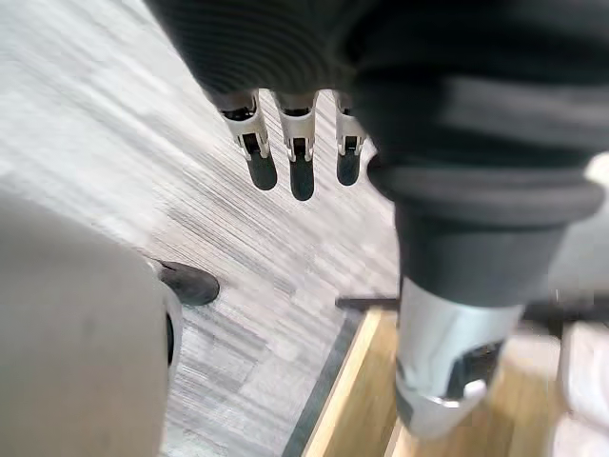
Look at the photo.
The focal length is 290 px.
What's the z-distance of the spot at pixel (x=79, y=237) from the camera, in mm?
141 mm

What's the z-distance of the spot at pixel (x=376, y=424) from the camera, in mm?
527 mm

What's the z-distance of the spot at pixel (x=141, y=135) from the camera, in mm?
532 mm

